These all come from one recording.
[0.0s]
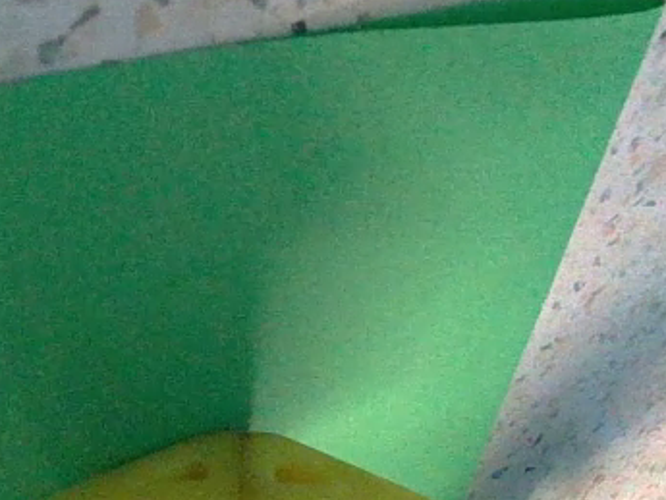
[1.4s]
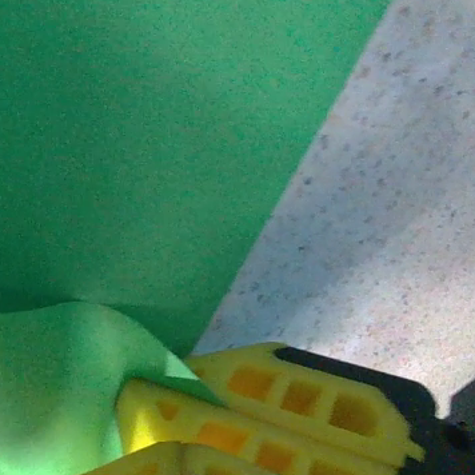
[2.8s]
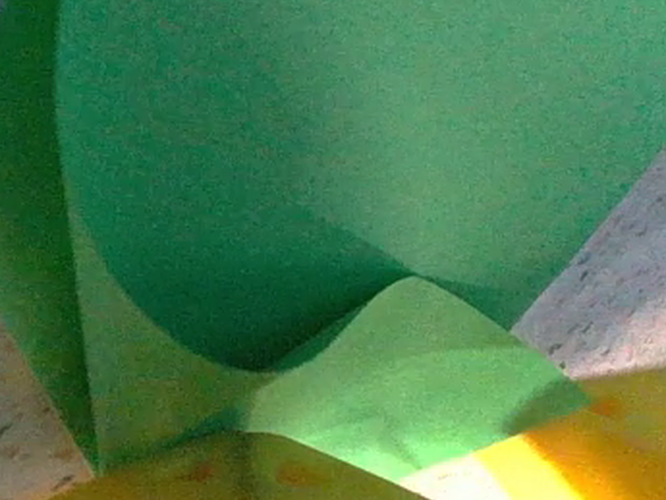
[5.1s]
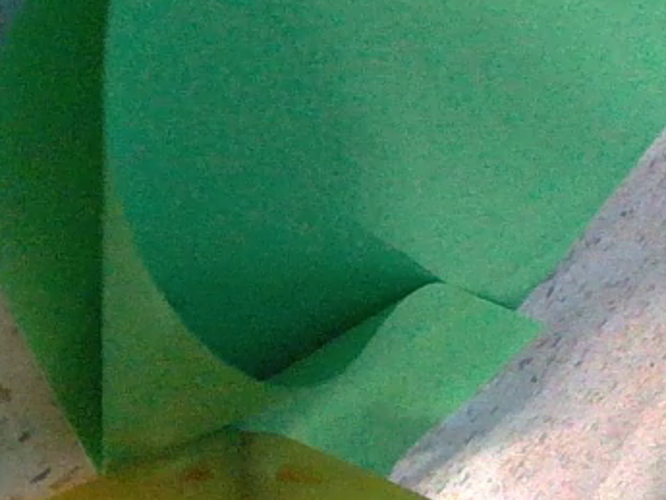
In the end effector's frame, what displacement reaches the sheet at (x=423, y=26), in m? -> 0.017 metres to the right, 0.055 metres up and 0.003 metres forward from the fingertips.
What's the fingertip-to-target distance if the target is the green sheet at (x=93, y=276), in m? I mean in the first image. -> It measures 0.041 metres.
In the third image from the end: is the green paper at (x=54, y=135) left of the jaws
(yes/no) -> Yes
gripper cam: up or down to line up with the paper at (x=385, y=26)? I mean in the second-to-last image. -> Up from the camera's view.
